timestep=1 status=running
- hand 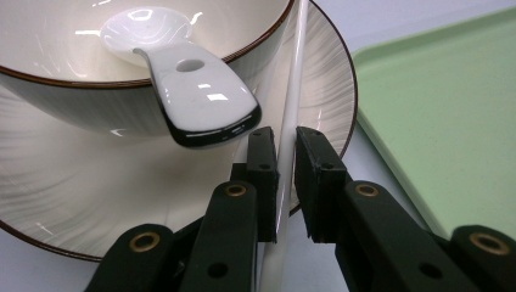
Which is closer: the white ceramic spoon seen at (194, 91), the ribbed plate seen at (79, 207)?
white ceramic spoon

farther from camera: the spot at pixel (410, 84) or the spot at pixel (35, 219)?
spot at pixel (410, 84)

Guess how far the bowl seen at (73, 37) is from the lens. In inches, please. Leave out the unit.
4.7

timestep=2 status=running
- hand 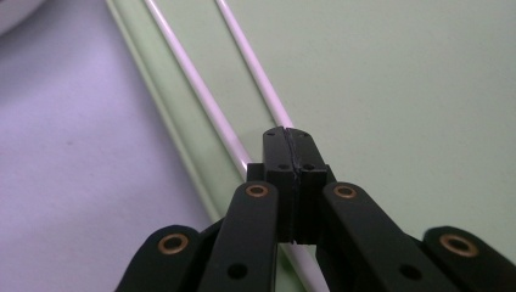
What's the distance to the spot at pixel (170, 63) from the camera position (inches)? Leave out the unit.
5.3

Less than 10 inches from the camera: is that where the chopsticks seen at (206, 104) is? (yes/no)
yes

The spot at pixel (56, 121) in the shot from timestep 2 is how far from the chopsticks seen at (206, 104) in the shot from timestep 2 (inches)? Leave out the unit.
2.6

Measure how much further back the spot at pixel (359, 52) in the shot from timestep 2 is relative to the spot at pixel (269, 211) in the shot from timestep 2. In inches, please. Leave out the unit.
3.6

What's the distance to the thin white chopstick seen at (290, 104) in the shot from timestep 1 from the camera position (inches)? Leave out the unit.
4.7

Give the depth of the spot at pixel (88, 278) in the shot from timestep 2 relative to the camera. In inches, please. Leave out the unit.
3.6

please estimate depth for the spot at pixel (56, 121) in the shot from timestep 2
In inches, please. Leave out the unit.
4.5

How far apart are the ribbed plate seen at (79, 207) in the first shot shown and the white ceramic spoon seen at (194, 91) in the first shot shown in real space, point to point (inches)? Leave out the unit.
3.6

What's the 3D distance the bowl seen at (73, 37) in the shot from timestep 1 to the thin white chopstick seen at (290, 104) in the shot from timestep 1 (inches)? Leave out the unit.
4.0

